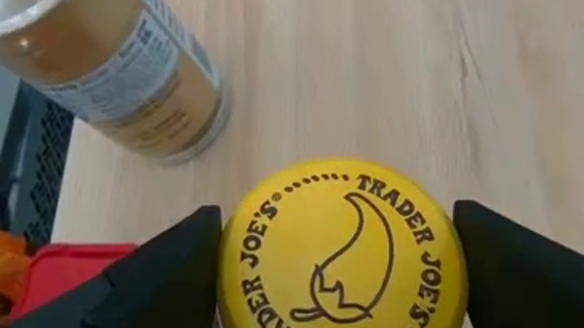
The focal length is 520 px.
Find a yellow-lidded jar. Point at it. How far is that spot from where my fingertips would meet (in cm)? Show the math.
Where the fingertips would meet: pixel (345, 228), depth ≈ 11.0 cm
Yellow-lidded jar: pixel (344, 271), depth ≈ 9.5 cm
Ahead = object depth - fingertip depth = 9.5 - 11.0 = -1.5 cm
Right of the fingertips ≈ -0.1 cm
Down from the fingertips ≈ 0.5 cm
Total distance = sqrt(ahead^2 + right^2 + down^2) = sqrt((-1.5)^2 + (-0.1)^2 + 0.5^2) = 1.6 cm
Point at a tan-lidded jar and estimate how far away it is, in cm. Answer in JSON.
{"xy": [48, 2], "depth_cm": 14.8}
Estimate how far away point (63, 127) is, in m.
0.700
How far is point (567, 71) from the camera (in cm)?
36.3
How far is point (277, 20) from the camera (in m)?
0.263
